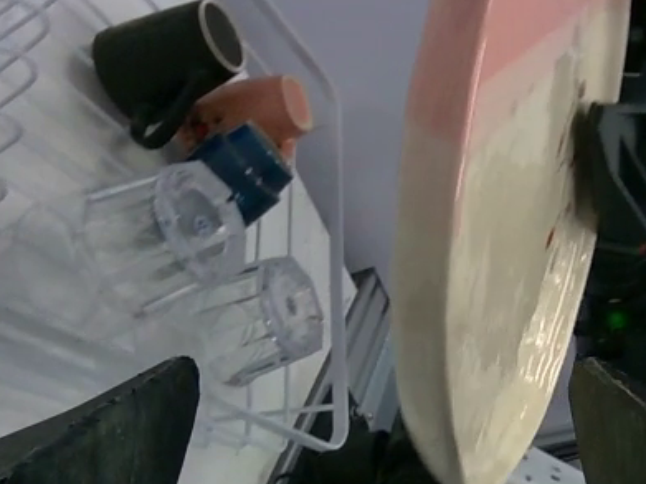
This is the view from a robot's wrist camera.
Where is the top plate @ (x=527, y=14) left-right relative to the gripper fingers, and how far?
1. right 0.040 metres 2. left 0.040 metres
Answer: 1. right 0.040 metres
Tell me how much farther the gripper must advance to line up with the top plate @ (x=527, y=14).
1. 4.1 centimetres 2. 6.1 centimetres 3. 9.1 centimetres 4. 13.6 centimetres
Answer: 3. 9.1 centimetres
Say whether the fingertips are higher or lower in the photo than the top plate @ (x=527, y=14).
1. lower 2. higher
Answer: 1. lower
